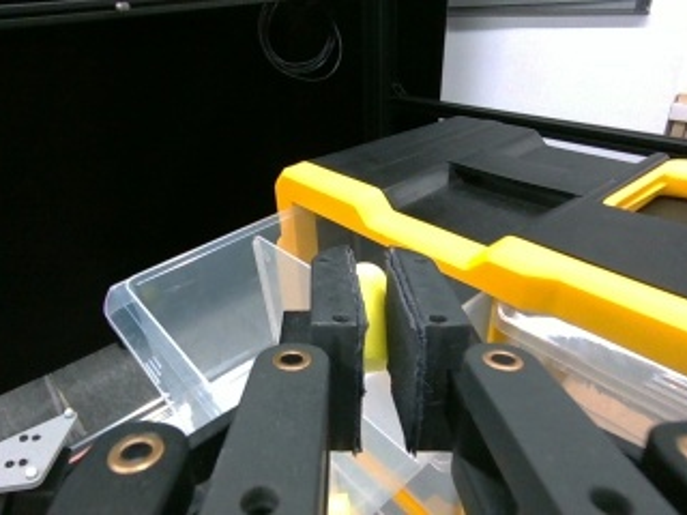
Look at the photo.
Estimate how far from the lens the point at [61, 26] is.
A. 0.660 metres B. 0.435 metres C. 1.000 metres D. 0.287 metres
C.
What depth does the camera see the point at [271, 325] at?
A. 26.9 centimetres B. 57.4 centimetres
A.
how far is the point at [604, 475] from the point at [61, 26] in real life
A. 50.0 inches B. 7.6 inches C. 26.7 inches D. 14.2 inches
A.
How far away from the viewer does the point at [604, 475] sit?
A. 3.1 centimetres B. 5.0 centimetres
B.
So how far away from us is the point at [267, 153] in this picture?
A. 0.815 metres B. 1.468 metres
B.
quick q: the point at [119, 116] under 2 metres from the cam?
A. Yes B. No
A.
